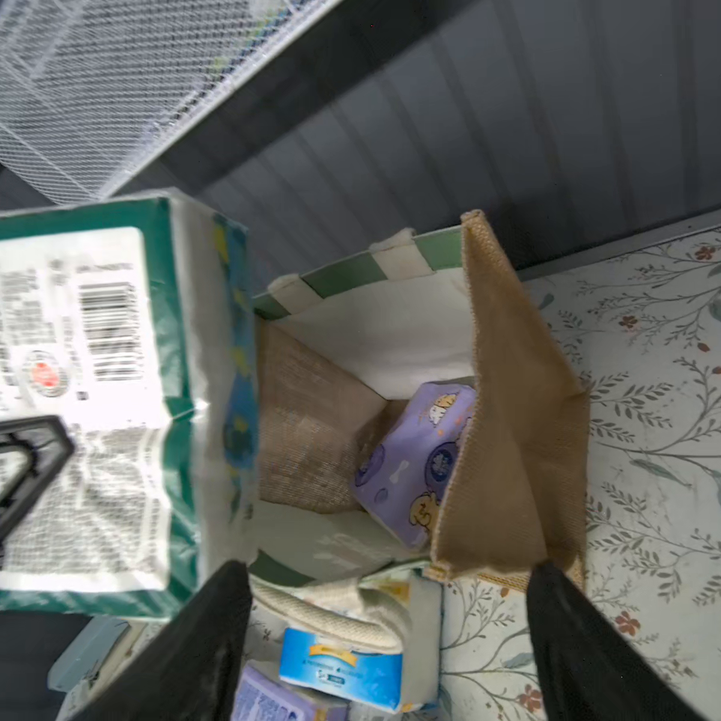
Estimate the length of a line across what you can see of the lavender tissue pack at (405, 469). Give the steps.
Real size ≈ 13.4 cm
Endpoints: (386, 527), (435, 383)
Size in pixels = √((435 − 386)² + (527 − 383)²) = 152 px
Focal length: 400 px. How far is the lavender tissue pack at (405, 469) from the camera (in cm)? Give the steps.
Distance from the camera = focal length × real size ÷ size in pixels = 400 × 13.4 ÷ 152 = 35.3 cm
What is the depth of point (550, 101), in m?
0.357
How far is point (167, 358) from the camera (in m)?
0.142
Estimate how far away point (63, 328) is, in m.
0.143
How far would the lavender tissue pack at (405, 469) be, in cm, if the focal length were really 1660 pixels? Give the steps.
Distance from the camera = focal length × real size ÷ size in pixels = 1660 × 13.4 ÷ 152 = 146.3 cm
